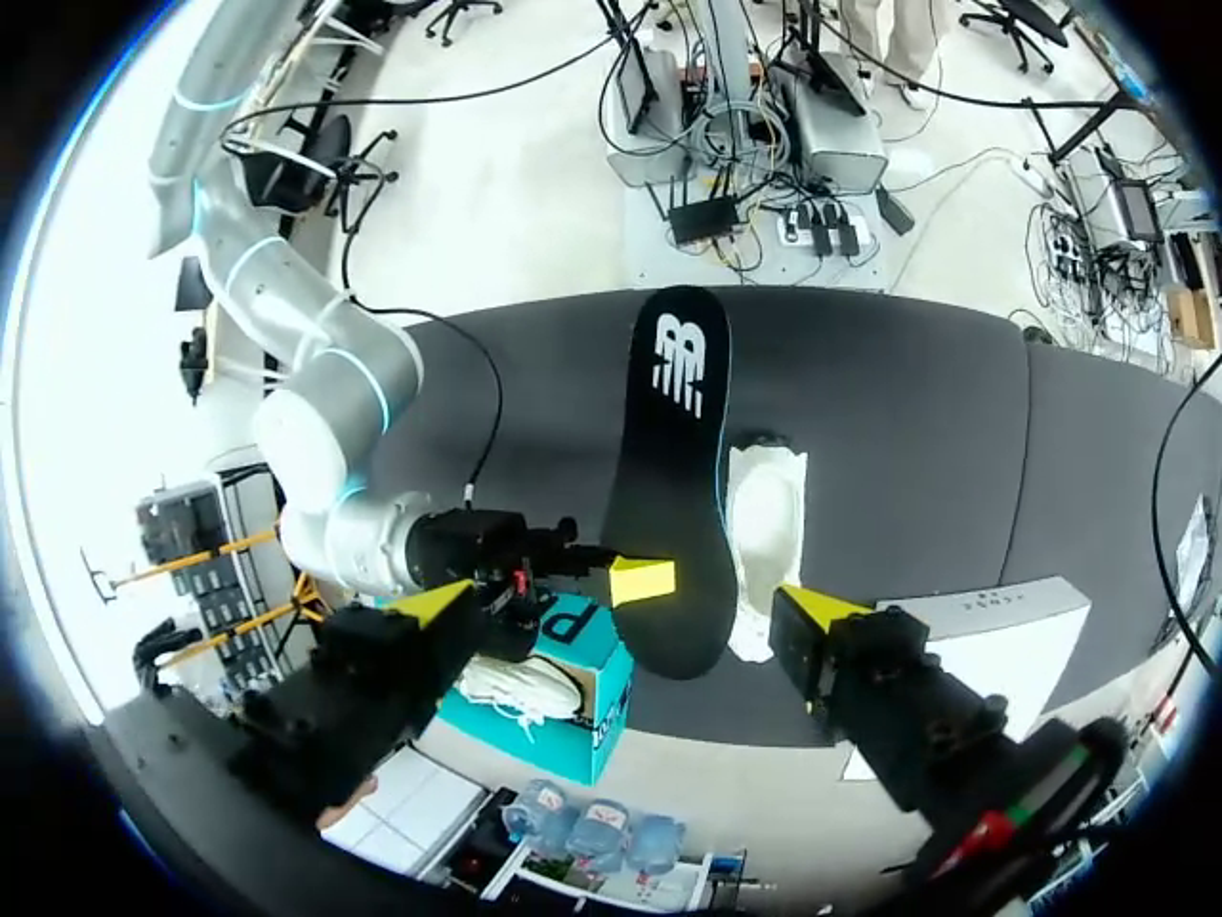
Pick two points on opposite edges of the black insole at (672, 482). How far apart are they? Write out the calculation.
Physical size ≈ 6.3 cm
Edges: (614, 484), (721, 482)
Size in pixels = sqrt((721 - 614)^2 + (484 - 482)^2) = 107 px
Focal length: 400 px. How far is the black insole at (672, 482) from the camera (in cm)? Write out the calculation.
Distance from the camera = focal length * physical size / size in pixels = 400 * 6.3 / 107 = 23.6 cm
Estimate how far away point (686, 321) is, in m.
0.225
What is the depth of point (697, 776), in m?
1.384
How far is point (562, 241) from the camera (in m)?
1.275
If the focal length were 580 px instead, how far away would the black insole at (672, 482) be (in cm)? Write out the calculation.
Distance from the camera = focal length * physical size / size in pixels = 580 * 6.3 / 107 = 34.1 cm
